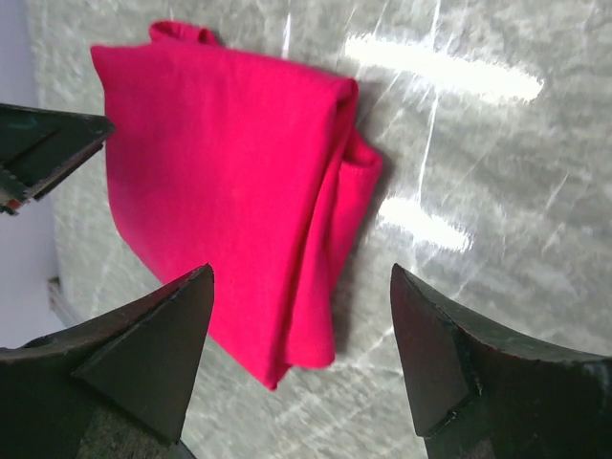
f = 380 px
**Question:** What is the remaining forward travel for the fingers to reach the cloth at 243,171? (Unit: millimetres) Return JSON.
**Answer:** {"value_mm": 112}

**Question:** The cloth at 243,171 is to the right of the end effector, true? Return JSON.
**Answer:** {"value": false}

